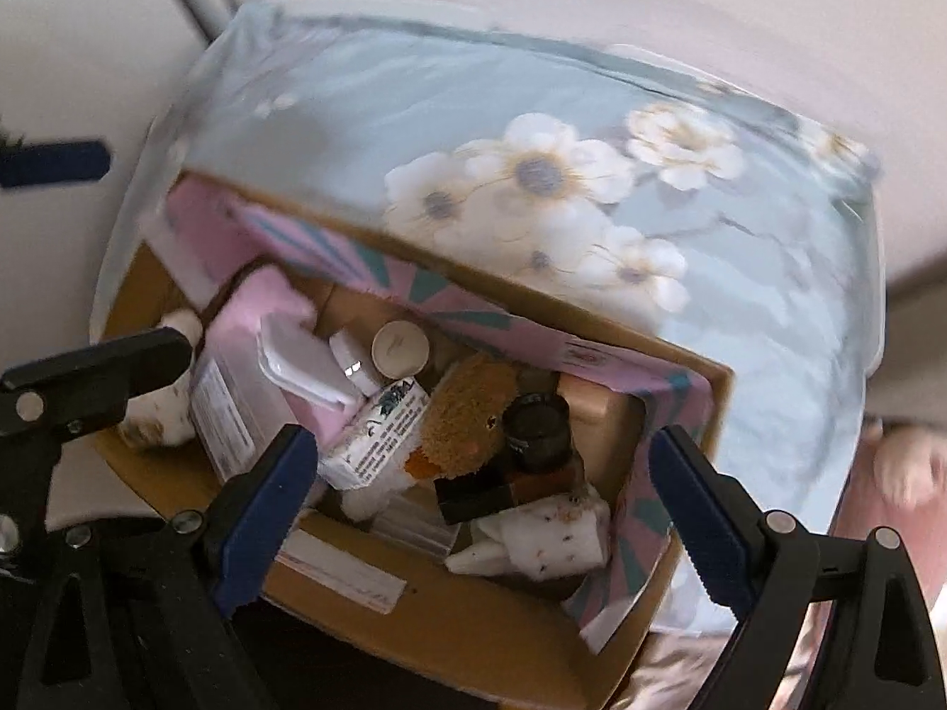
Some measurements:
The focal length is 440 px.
Length of the straight line joining the black jar at (x=538, y=428) and the brown plush toy at (x=471, y=421)? Answer in centimetres. No need to be exact. Format: JSON

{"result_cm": 3}

Give me the range from the camera to the brown plush toy. Answer in centimetres. No need to be exact. Format: JSON

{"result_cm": 19}

Tell me if the brown plush toy would slide into a 8 centimetres opening without touching the sides. Format: JSON

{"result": true}

